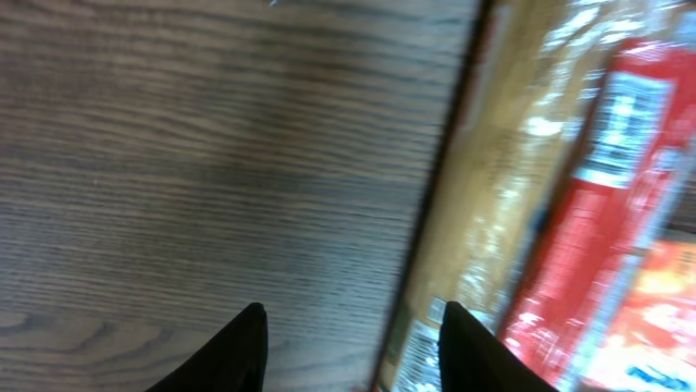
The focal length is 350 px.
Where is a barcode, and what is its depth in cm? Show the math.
Location: (636, 94)
Opposite edges: (606, 184), (642, 76)
Size in the image = √((642 - 606)² + (184 - 76)²) = 114 px
Physical size ≈ 3.2 cm
Depth = focal length × physical size / size in the image = 350 × 3.2 / 114 = 9.8 cm
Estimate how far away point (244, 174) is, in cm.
15.5
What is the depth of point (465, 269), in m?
0.135
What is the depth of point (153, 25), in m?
0.136
